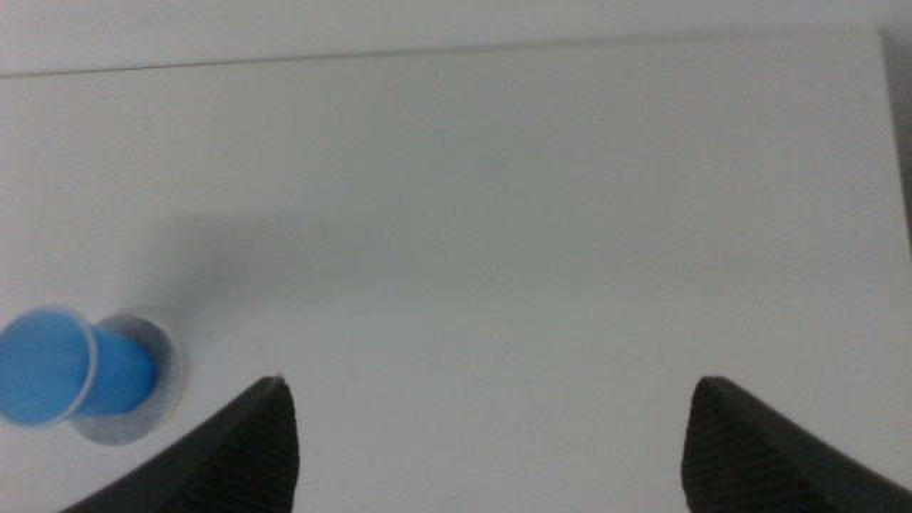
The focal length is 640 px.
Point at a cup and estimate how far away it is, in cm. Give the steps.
Location: (77, 371)
Opposite edges: (78, 314), (78, 418)
Size in the image = 418 - 314 = 104 px
Physical size ≈ 6.2 cm
Distance from the camera = focal length × physical size / size in the image = 640 × 6.2 / 104 = 38.2 cm
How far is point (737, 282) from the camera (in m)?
0.402
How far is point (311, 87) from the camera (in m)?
0.500
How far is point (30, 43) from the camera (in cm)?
47.5
